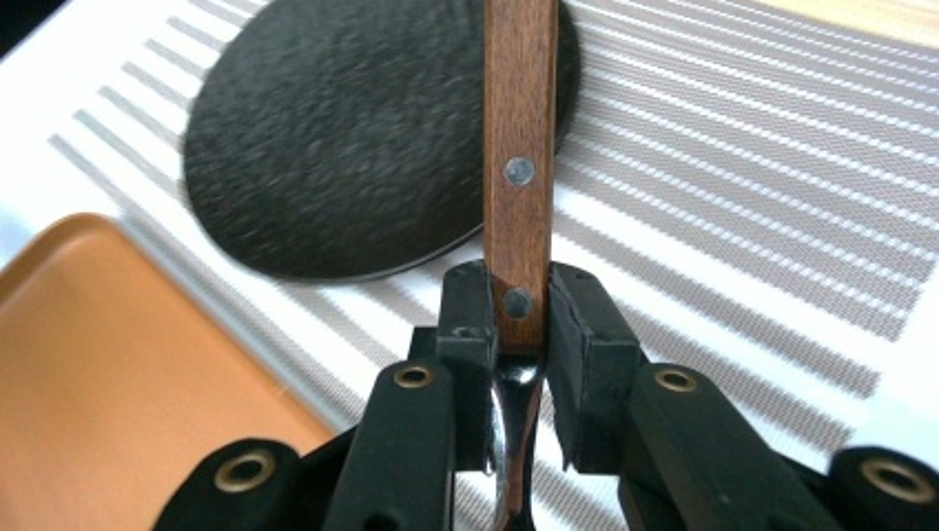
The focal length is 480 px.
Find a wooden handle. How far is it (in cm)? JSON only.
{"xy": [525, 91], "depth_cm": 8.6}
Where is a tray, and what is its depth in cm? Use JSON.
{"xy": [136, 390], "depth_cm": 22.4}
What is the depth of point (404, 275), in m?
0.219
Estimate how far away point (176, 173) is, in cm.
28.0
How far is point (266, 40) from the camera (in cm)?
28.4
